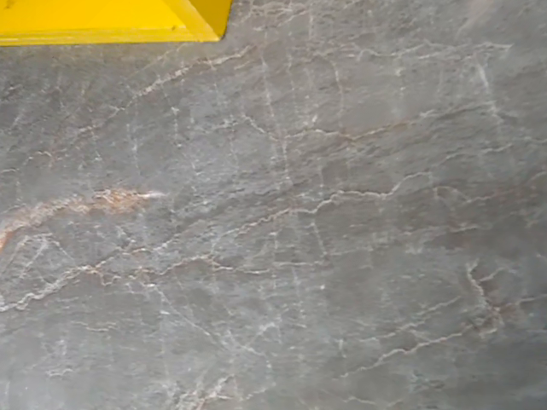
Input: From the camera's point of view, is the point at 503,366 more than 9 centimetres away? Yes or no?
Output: yes
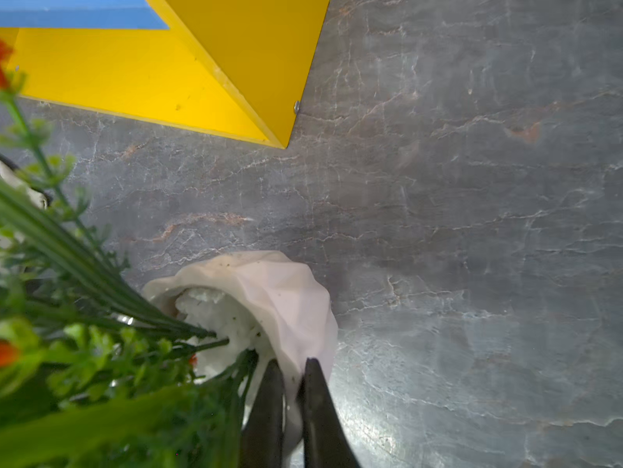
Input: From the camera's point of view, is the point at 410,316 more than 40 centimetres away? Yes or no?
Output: no
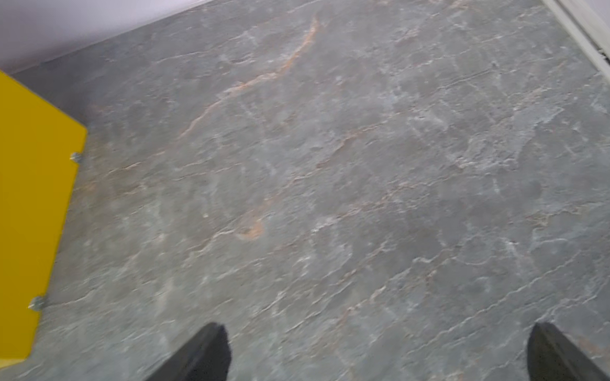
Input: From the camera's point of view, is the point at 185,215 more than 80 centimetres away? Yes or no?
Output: no
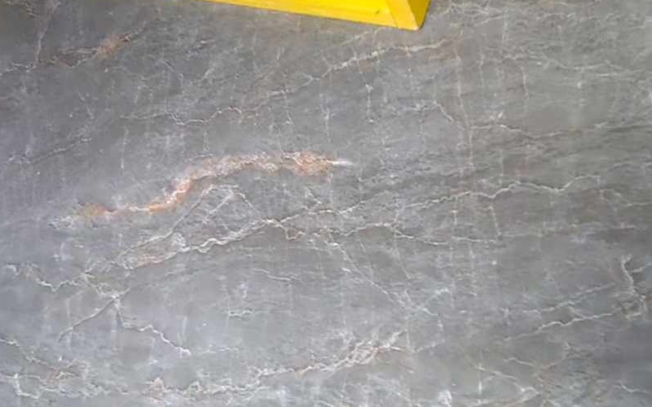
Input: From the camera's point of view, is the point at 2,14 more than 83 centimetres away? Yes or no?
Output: no
